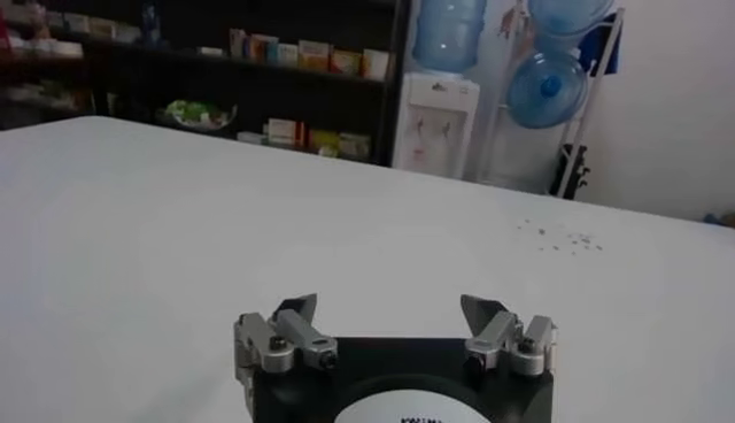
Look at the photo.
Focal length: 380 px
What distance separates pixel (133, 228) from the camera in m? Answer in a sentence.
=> That's 0.40 m.
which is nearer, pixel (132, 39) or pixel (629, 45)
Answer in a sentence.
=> I'd say pixel (629, 45).
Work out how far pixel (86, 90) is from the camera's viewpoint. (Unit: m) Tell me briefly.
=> 2.06 m, roughly.
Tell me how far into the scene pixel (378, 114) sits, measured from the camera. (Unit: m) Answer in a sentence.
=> Its depth is about 1.84 m.
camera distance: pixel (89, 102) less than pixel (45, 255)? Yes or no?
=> No.
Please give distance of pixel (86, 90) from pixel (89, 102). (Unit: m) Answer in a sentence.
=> It's about 0.07 m.
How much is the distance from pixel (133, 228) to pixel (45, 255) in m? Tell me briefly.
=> Around 0.08 m, point to point.
